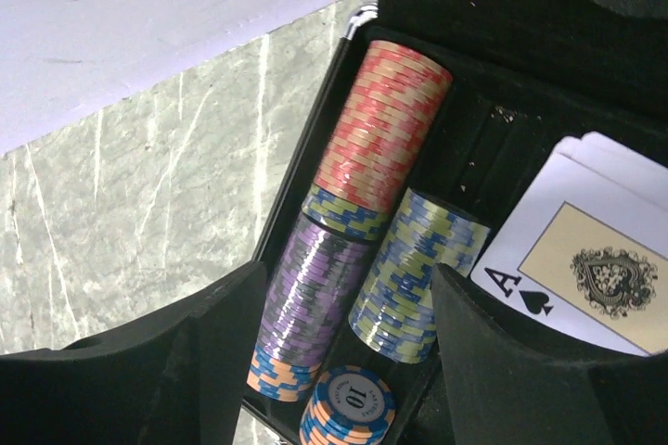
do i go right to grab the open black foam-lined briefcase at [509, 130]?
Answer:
yes
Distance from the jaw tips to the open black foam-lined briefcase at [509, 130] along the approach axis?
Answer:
6.8 centimetres
